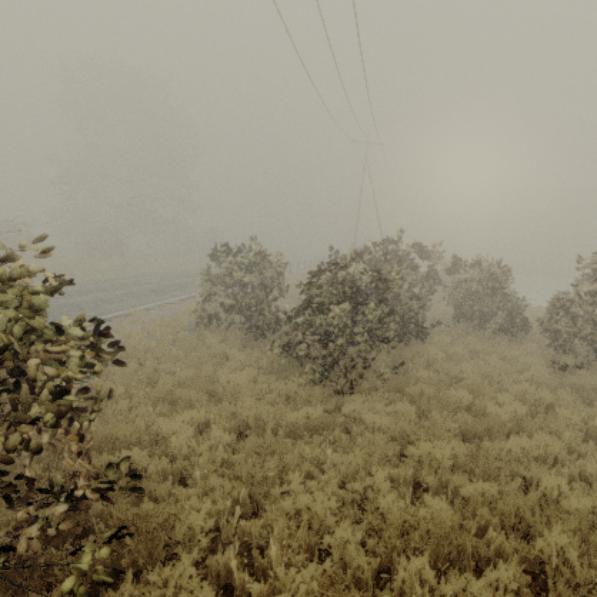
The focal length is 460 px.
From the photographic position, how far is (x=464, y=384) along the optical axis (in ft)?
31.8

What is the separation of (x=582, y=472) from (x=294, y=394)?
16.9 ft

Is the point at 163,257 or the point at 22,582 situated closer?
the point at 22,582

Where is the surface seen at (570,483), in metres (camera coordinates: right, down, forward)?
(4.14, 2.82, 6.52)

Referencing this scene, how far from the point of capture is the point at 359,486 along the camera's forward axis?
590 centimetres

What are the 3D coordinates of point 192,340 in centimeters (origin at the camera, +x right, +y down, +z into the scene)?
(-277, 114, 1261)

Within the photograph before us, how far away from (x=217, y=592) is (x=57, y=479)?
7.11 feet

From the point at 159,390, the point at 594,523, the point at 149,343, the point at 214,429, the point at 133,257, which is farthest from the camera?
the point at 133,257

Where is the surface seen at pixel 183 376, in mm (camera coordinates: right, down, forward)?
(-2362, 1648, 9948)

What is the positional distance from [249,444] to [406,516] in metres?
2.93

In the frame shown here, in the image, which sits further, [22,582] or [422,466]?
[422,466]

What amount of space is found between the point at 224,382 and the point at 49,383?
545 centimetres

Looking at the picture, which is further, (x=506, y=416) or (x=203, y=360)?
(x=203, y=360)

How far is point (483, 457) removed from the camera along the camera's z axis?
648 centimetres

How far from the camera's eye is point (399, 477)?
6.37 m

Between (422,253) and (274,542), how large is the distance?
11.8 meters

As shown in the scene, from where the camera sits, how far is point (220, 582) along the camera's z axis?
4.71 meters

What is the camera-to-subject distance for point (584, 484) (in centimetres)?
619

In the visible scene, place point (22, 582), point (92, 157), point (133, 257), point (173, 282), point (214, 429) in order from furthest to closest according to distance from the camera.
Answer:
point (92, 157) > point (133, 257) > point (173, 282) > point (214, 429) > point (22, 582)

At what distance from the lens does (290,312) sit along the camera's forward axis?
11.0 m
